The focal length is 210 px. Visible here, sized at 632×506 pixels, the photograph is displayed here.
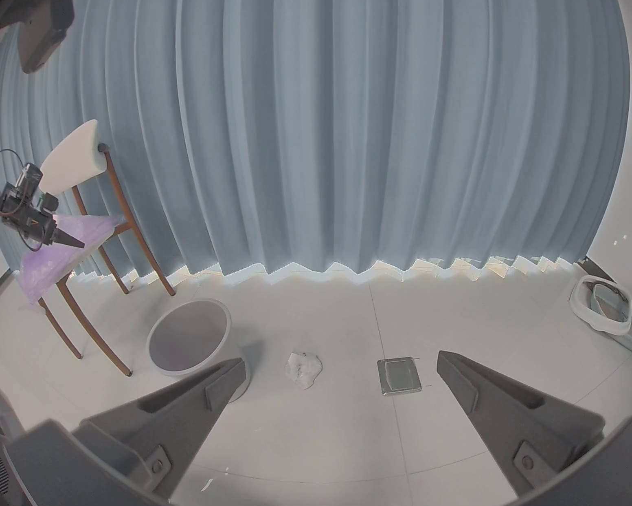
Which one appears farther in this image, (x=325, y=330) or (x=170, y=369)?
(x=325, y=330)

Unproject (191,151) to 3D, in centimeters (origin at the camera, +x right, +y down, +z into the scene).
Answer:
(-44.5, -35.3, 65.3)

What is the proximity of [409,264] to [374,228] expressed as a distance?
24.6 centimetres

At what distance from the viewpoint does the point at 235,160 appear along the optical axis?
75.3 cm

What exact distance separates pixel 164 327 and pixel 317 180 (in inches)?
25.36

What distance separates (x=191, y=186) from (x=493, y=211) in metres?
1.28

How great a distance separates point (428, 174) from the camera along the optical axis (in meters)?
0.66

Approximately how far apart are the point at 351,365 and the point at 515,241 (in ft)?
3.15

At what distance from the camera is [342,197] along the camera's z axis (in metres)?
0.78

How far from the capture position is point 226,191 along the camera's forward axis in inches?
31.39

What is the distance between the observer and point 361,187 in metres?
0.70

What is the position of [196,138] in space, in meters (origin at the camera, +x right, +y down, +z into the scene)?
(-0.427, -0.398, 0.646)

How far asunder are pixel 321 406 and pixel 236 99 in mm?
962

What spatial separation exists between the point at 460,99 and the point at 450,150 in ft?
0.60

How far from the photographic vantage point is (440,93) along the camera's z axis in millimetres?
506

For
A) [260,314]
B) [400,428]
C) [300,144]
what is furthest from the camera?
[260,314]

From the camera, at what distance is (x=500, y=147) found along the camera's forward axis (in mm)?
544

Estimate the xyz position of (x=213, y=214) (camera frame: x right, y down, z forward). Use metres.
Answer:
(-0.408, -0.154, 0.800)

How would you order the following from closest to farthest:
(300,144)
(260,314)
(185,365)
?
(185,365) → (300,144) → (260,314)

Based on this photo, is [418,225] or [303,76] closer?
[303,76]

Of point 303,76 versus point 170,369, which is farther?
point 303,76

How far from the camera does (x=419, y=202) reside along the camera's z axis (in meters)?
0.71

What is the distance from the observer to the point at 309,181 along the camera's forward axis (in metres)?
0.71
